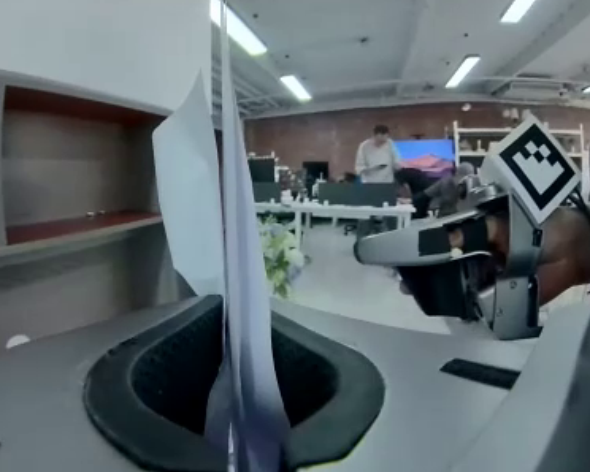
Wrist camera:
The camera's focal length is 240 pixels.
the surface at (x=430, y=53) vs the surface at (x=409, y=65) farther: the surface at (x=409, y=65)
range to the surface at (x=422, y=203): 304 cm
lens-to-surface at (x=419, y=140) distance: 443 cm
